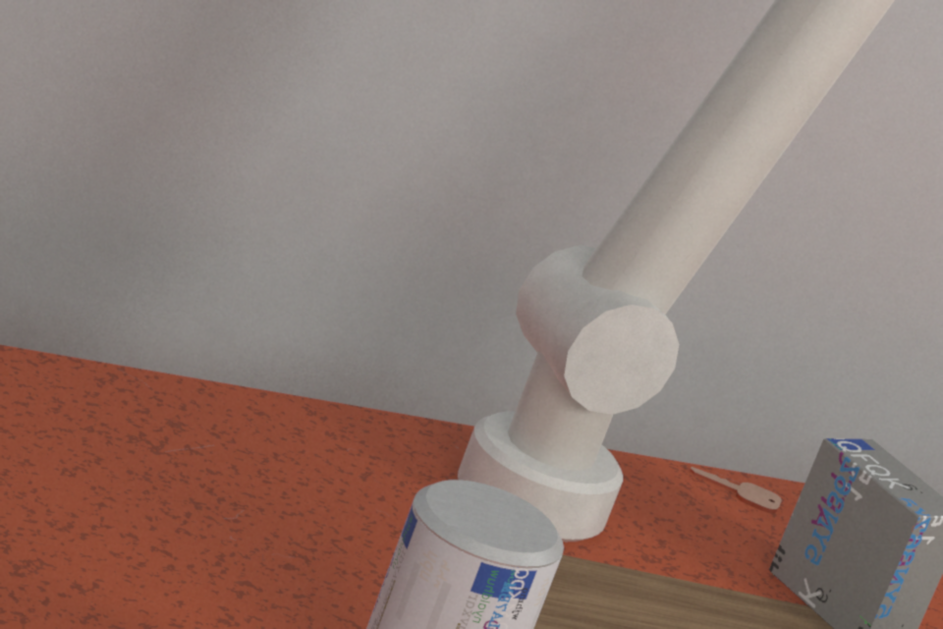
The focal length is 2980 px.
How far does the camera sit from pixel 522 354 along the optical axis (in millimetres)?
1807

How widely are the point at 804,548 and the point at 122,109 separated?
17.62 inches

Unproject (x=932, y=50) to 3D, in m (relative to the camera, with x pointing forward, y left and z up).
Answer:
(1.793, -0.277, 0.158)

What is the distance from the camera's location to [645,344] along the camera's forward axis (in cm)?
150.3

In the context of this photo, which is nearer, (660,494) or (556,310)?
(556,310)

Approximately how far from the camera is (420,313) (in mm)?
1773

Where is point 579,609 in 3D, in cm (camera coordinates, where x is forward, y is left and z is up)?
(147.2, -5.3, -14.6)

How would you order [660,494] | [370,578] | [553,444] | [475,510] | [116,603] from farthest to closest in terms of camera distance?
[660,494] → [553,444] → [370,578] → [116,603] → [475,510]

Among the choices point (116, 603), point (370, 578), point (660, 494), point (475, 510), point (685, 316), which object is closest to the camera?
point (475, 510)

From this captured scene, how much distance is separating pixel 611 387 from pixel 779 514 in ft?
0.660

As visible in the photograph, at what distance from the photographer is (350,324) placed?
1.763 meters

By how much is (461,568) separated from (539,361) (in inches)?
12.74

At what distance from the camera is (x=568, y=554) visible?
152.8 centimetres

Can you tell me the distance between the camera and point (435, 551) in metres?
1.222

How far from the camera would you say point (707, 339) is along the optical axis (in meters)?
1.841

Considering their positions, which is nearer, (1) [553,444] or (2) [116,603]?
(2) [116,603]

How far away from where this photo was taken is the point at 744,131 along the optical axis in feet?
4.858

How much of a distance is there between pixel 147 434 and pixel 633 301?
25.2 cm

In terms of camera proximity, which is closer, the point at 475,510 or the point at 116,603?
the point at 475,510

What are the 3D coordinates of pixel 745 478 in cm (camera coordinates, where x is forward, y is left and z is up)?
(169.7, -15.6, -9.3)

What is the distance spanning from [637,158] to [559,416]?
0.289m

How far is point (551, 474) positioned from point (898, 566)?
0.597 feet

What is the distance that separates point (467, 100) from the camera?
171.8 cm
